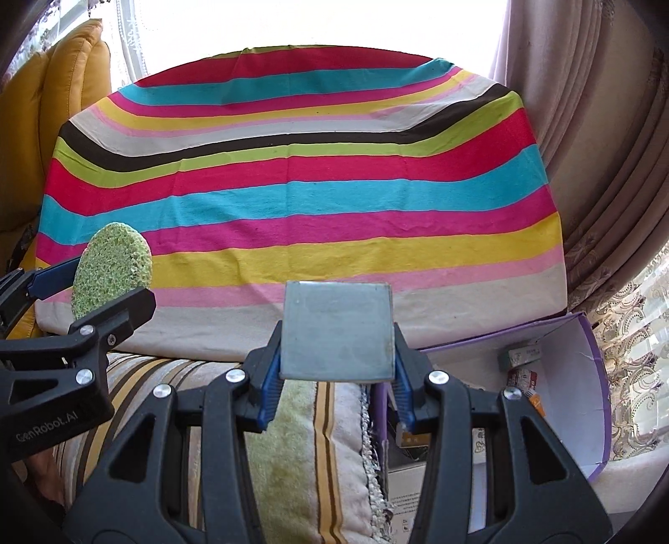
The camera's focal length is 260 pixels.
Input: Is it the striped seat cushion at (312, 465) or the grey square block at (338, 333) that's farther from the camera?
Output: striped seat cushion
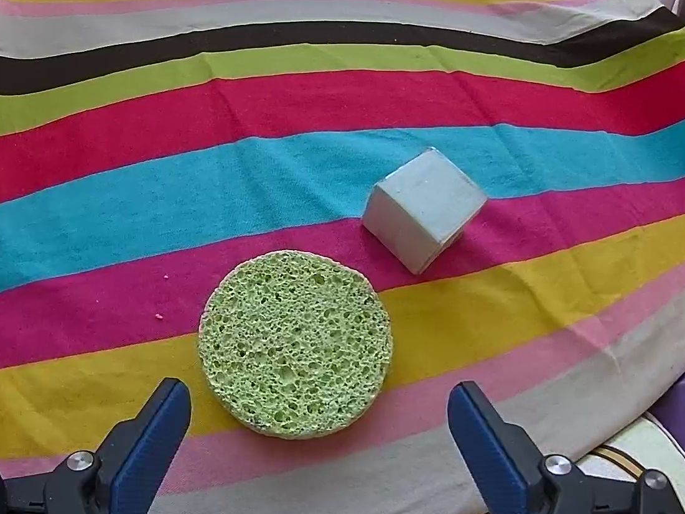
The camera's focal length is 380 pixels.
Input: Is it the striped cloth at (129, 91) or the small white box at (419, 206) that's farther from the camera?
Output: striped cloth
